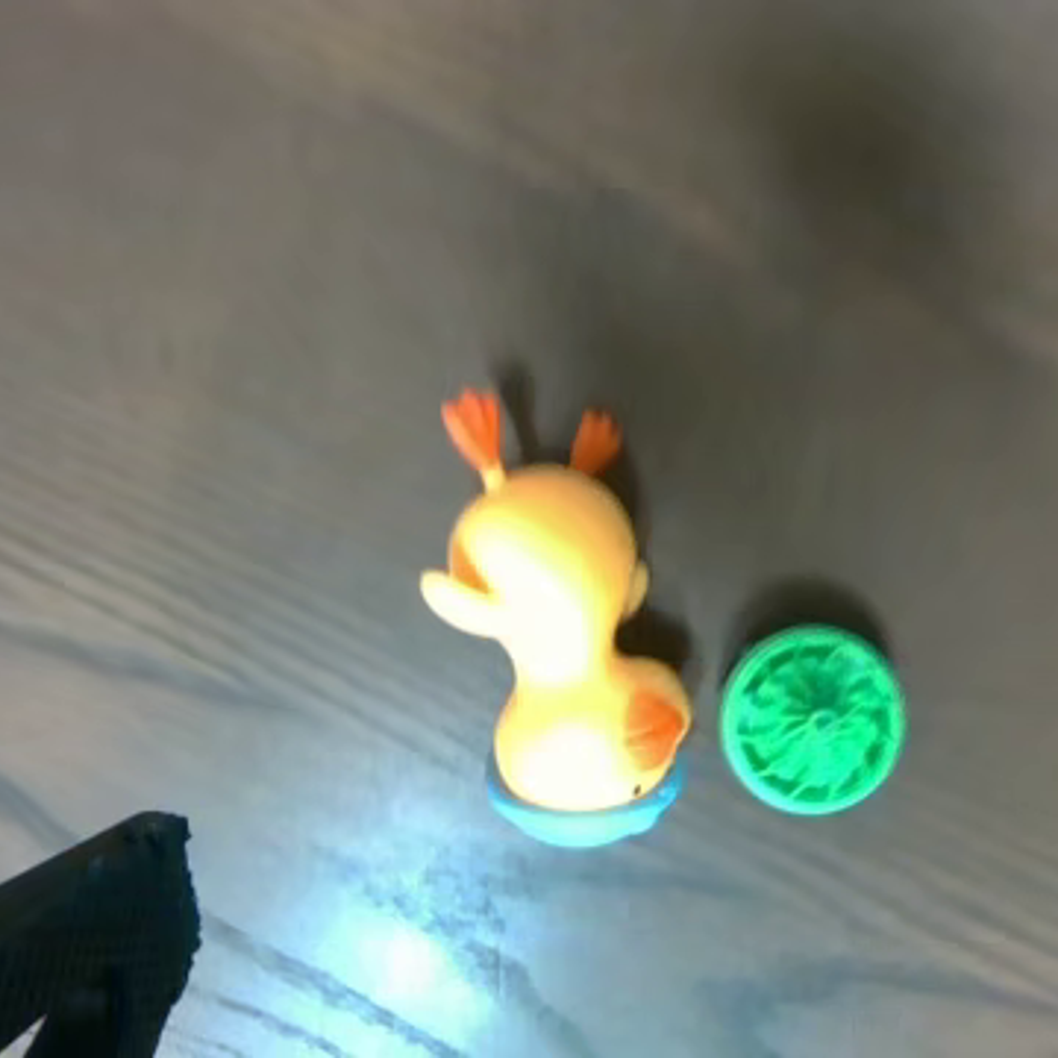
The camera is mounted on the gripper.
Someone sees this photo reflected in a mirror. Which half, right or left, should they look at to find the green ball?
left
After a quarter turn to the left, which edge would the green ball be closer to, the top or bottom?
top
